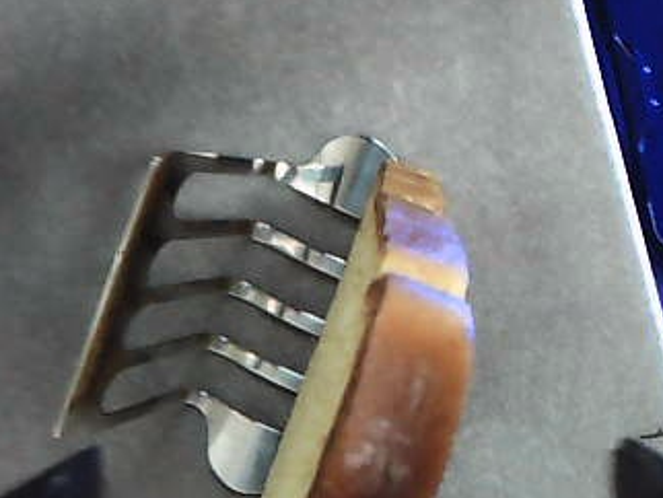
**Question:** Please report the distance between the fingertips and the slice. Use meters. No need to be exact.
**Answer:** 0.02 meters

